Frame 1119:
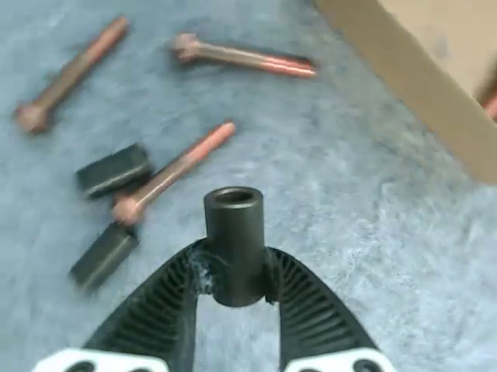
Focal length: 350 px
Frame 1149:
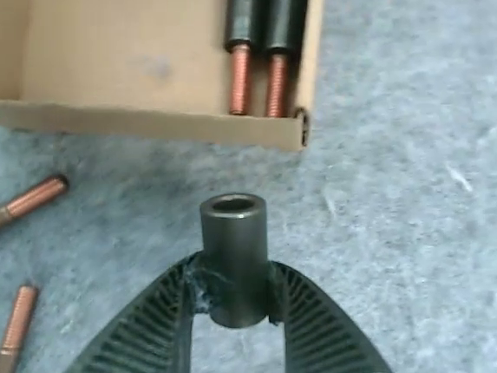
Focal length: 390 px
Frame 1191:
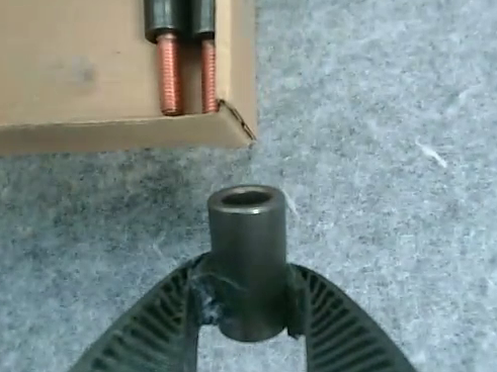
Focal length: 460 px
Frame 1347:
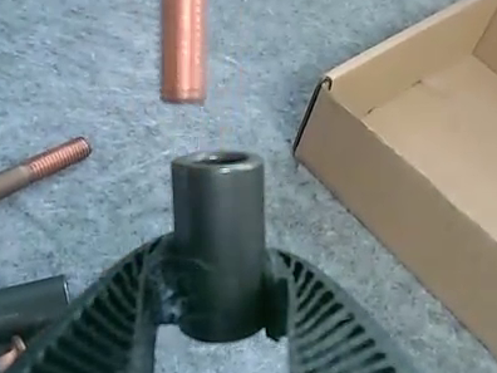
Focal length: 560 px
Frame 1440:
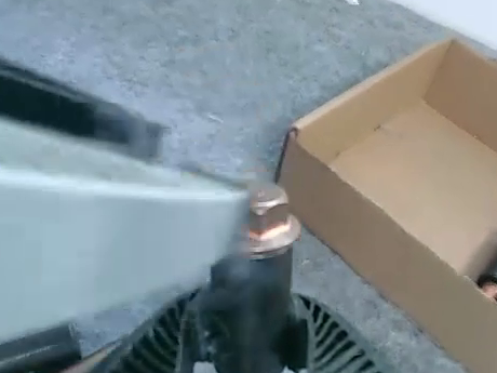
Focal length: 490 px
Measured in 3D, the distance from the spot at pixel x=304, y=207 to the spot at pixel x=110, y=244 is 7 inches.
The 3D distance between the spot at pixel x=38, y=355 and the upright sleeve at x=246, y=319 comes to 5 inches.
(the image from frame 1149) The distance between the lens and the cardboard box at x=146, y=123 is 6 inches.
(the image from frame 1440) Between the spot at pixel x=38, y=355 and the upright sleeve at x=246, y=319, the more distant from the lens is the spot at pixel x=38, y=355.
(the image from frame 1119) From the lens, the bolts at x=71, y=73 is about 7 inches away.
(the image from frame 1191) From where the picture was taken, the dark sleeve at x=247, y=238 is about 4 inches away.
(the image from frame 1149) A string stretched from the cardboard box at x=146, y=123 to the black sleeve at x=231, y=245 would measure 3 inches.
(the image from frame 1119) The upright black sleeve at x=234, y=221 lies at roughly 4 inches from the camera.
